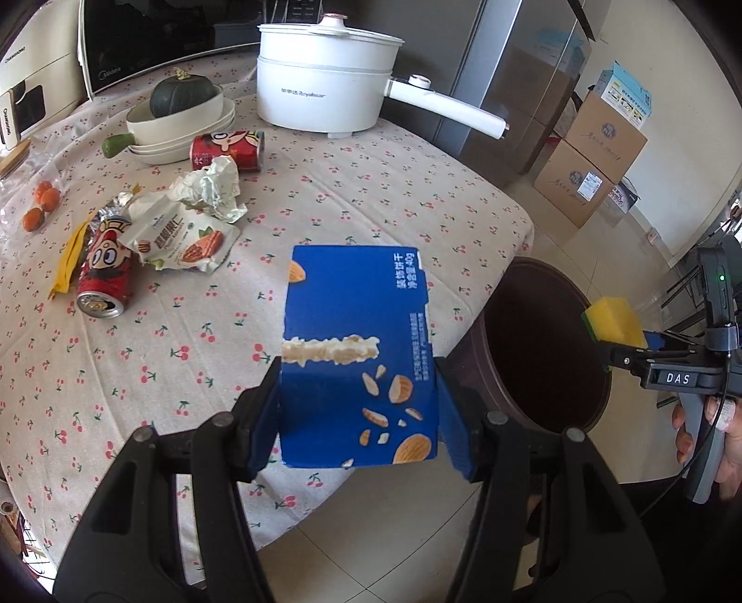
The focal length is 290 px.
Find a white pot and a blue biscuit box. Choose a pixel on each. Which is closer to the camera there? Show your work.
White pot: pixel (323, 76), depth ~ 30.5 cm
Blue biscuit box: pixel (356, 390), depth ~ 9.7 cm
Compare the depths: 9.7 < 30.5
Closer to the camera: blue biscuit box
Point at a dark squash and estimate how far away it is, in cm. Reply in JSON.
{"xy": [184, 91], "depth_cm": 25.4}
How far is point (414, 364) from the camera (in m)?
0.102
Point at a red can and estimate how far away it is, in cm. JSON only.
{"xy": [243, 145], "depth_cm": 27.4}
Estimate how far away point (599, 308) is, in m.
0.178
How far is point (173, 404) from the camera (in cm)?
16.5
